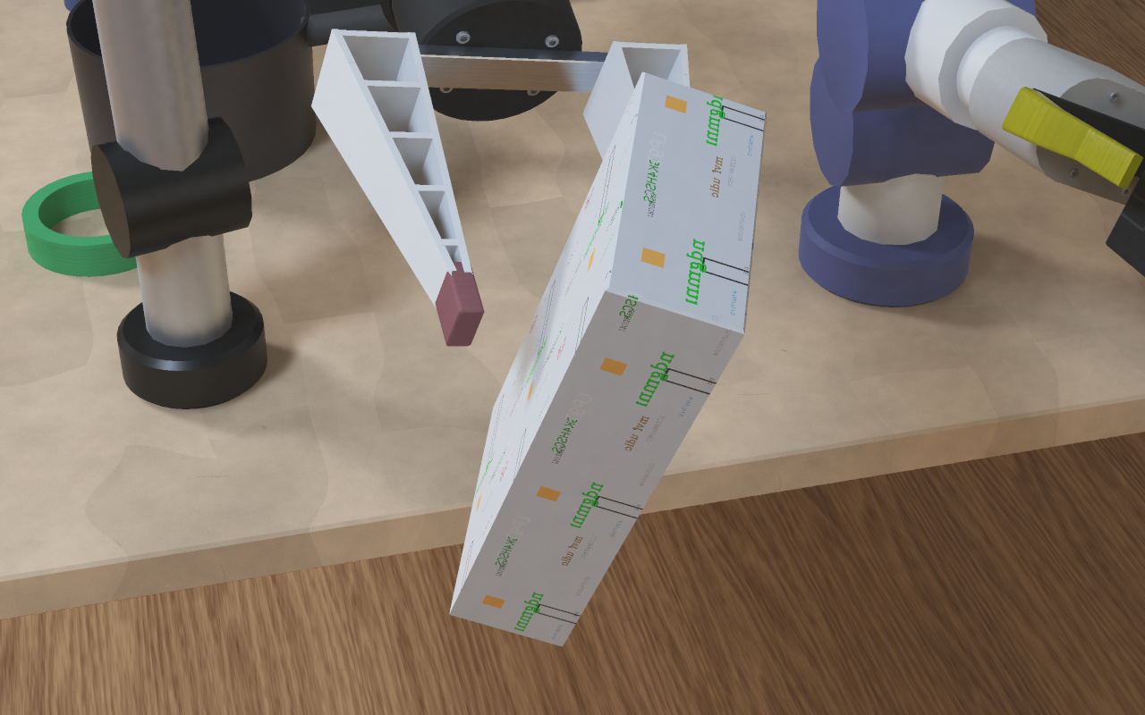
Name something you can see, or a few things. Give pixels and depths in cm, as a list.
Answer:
- box (614, 358): 52.9 cm

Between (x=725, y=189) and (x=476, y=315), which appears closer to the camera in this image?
(x=725, y=189)

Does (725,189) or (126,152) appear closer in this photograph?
(725,189)

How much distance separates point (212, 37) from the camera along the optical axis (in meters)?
1.429

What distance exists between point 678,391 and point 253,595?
1.414 meters

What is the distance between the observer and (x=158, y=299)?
108.8 cm

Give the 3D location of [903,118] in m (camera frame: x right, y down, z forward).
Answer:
(0.200, -0.145, 1.140)

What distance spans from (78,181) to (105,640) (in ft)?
2.262

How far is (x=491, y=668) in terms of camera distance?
180.5 cm

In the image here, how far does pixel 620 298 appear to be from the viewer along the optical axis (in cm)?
51.0

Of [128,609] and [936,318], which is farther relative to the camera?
[128,609]

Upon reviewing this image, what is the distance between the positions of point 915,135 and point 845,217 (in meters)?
0.087

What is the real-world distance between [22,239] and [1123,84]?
74.3cm

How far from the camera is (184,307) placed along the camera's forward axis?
1.089 m

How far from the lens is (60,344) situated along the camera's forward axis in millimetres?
1167

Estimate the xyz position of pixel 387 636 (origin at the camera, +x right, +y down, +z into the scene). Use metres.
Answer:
(-0.180, 0.273, 1.840)

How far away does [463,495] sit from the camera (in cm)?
105.1

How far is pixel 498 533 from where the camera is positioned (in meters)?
0.598
